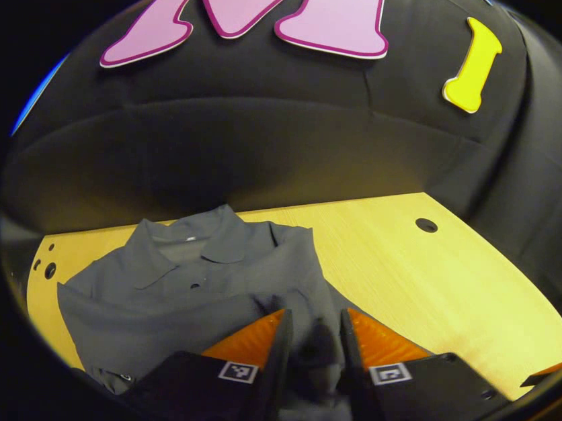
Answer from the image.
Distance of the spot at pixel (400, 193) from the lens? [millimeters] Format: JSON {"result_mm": 463}
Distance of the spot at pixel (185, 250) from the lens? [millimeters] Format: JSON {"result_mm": 307}
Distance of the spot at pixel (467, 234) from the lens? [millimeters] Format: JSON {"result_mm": 342}
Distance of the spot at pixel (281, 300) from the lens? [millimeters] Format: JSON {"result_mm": 231}
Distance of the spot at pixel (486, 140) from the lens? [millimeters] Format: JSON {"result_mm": 345}
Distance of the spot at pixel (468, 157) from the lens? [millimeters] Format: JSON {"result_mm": 388}
